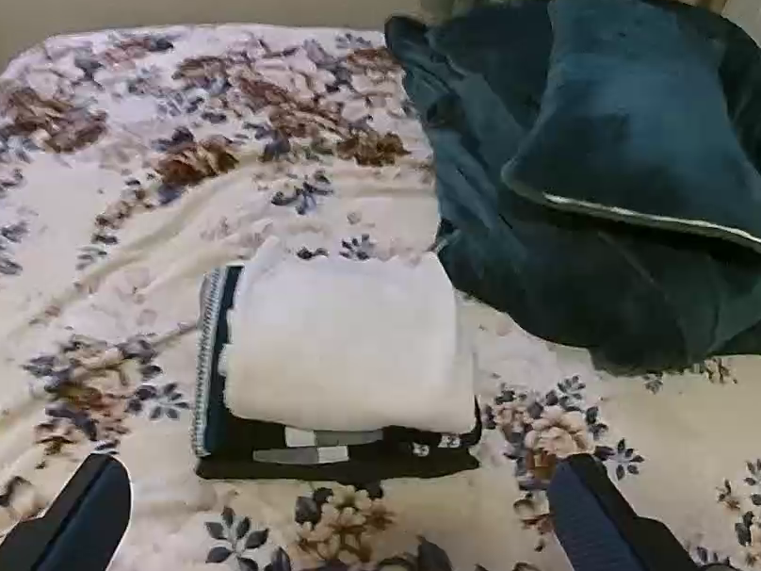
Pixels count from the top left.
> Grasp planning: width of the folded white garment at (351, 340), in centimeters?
Width-wise, the folded white garment at (351, 340) comes in at 25.0 cm.
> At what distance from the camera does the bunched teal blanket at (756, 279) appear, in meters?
In camera coordinates, the bunched teal blanket at (756, 279) has a depth of 0.640 m.
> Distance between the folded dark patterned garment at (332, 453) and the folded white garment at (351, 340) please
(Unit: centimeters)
From the folded dark patterned garment at (332, 453) to the folded white garment at (351, 340) it is 11.5 cm.
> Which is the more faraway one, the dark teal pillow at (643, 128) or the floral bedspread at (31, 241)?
In terms of distance to the camera, between the dark teal pillow at (643, 128) and the floral bedspread at (31, 241) the larger belongs to the floral bedspread.
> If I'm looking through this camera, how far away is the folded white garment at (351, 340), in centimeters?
The camera sees the folded white garment at (351, 340) at a depth of 57.7 cm.
